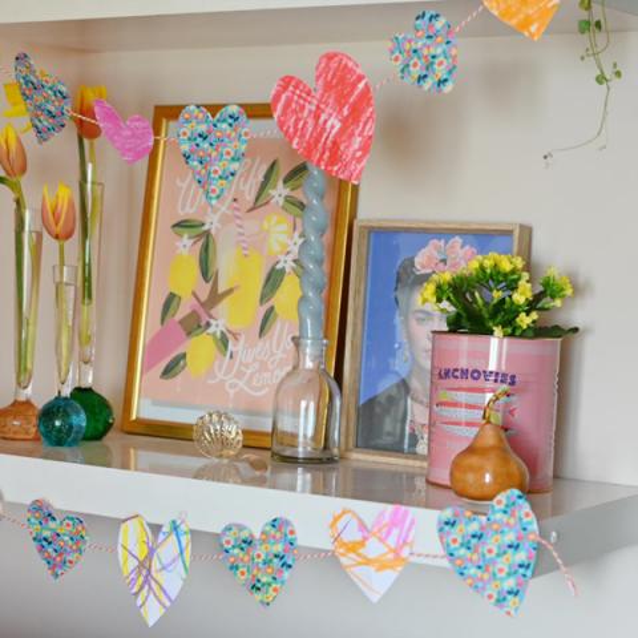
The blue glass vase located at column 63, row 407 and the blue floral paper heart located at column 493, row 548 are 0.53 m apart.
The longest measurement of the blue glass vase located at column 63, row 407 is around 0.18 m.
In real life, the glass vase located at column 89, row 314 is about 0.27 m long.
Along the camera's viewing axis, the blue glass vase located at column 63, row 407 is 2.01 m out.
